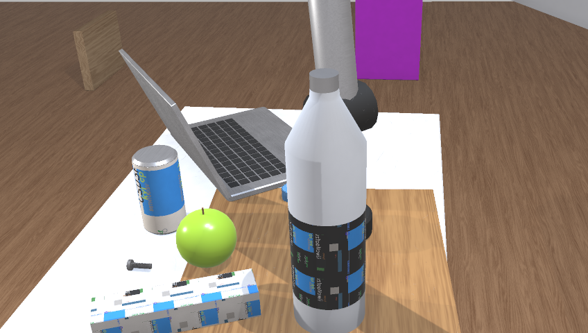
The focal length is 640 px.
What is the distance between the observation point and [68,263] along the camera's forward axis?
0.909m

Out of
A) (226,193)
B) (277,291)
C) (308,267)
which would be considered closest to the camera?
(308,267)

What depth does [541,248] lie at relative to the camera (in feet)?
7.070

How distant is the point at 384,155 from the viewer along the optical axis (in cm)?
115.8

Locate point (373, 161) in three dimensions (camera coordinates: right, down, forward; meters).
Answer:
(0.141, -0.008, 1.138)

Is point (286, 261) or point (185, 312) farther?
point (286, 261)

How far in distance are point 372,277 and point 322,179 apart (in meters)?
0.246

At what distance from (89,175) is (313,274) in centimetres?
223.0

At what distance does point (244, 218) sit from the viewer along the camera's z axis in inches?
39.09

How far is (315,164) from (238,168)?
1.572 feet

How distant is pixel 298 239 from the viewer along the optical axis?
0.710 m

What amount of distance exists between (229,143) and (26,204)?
1.676m

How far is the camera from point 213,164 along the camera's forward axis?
113.1cm

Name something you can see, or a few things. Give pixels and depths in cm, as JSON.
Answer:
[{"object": "can", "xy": [159, 188], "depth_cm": 92.1}, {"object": "box", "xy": [178, 305], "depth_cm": 75.7}, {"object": "bolt", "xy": [136, 265], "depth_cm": 88.1}, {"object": "bottle", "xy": [326, 210], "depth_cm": 67.4}]

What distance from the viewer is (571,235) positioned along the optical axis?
2215 mm

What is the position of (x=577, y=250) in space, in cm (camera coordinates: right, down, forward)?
(94.9, 27.9, 214.0)

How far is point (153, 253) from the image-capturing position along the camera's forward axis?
0.920 metres

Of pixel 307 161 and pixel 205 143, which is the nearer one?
pixel 307 161
